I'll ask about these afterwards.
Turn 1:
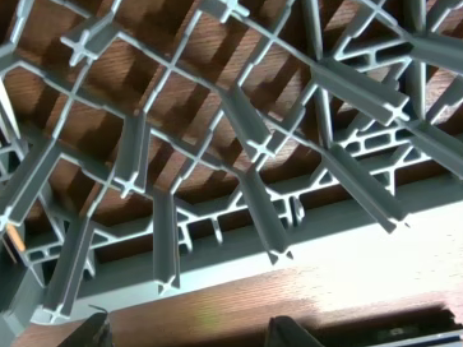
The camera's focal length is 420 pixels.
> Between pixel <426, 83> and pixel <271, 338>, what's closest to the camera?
pixel <271, 338>
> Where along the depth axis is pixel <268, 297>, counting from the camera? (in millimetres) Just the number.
323
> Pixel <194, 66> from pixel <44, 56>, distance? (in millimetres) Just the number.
83
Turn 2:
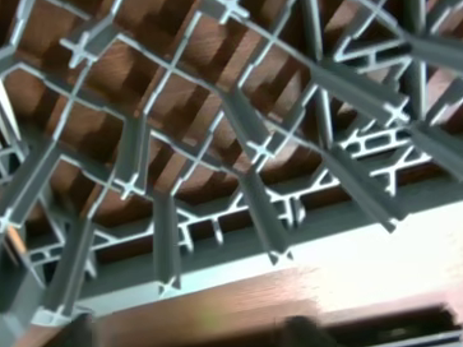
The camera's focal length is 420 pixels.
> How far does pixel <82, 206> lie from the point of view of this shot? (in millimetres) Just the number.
259
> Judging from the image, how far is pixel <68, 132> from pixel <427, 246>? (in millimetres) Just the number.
271
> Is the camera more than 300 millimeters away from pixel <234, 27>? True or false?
false
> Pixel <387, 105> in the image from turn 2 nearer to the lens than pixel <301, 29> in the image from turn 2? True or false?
true
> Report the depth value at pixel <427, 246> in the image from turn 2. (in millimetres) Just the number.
325
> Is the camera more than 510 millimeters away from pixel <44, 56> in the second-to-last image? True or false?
false
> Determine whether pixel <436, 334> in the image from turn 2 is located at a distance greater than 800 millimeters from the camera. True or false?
false
